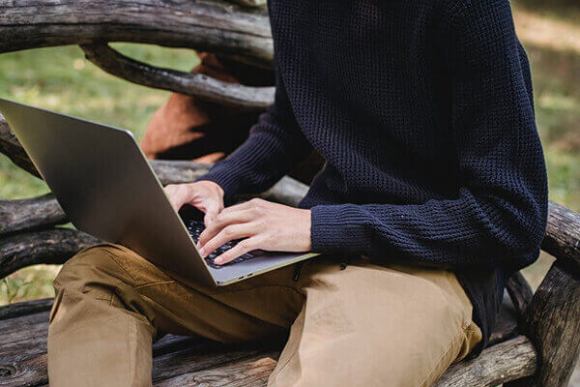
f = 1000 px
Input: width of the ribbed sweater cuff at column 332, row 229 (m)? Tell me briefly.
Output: About 0.07m across.
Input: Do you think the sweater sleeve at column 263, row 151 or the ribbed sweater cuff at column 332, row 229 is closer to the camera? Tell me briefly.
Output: The ribbed sweater cuff is closer.
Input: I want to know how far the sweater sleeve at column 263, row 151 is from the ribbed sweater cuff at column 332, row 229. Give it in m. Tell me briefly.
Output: The distance is about 0.29m.
